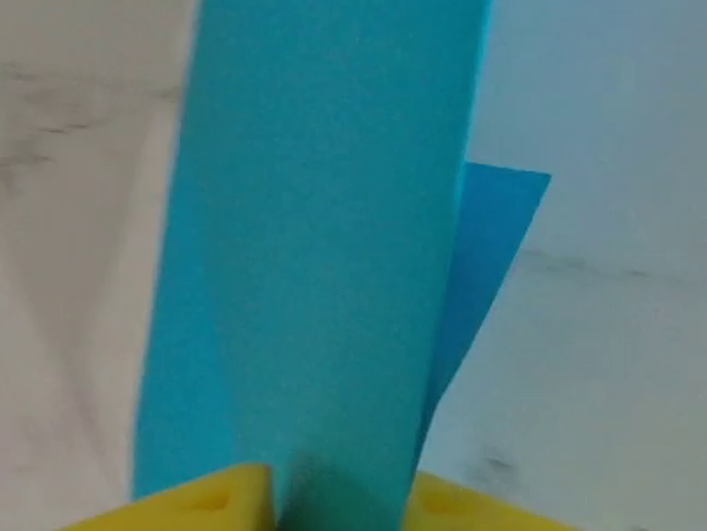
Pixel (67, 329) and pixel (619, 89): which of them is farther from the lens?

pixel (67, 329)

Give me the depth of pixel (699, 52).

0.103m

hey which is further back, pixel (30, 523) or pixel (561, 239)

pixel (30, 523)

